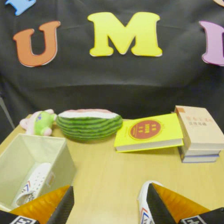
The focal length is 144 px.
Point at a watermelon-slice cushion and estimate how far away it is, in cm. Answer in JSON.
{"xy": [89, 124], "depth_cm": 54.9}
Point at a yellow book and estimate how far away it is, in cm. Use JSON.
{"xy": [150, 132], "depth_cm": 54.4}
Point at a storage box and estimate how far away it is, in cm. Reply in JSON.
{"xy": [8, 164], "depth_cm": 37.4}
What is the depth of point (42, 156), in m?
0.476
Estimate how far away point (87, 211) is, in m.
0.357
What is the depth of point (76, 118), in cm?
55.2
